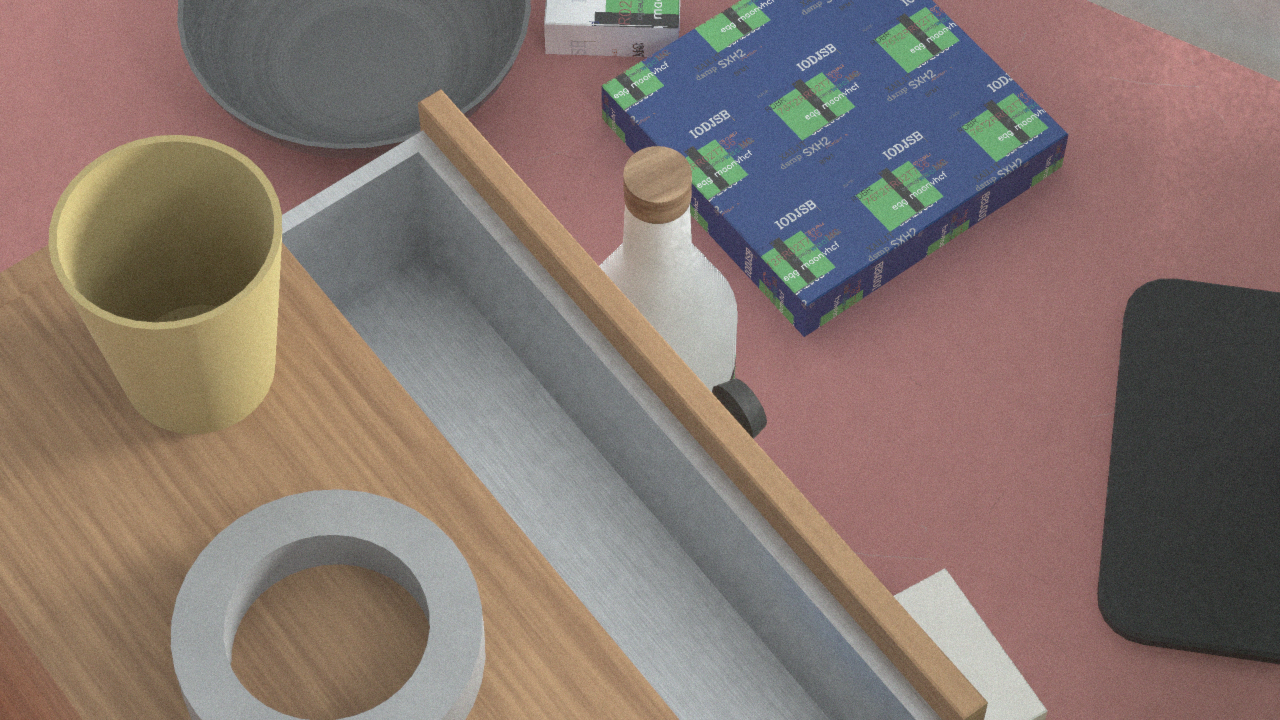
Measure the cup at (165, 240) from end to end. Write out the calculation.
Real span ≈ 11.8 cm
Edge pixels: (165, 135), (165, 429)
Span in the image = 429 - 135 = 294 px
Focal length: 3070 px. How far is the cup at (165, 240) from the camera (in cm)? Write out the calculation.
Depth = focal length · real span / span in the image = 3070 · 11.8 / 294 = 123.2 cm
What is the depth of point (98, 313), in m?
1.113
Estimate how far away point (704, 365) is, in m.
1.428
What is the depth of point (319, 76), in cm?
174.2
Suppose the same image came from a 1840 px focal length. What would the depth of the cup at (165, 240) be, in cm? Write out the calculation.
Depth = focal length · real span / span in the image = 1840 · 11.8 / 294 = 73.9 cm
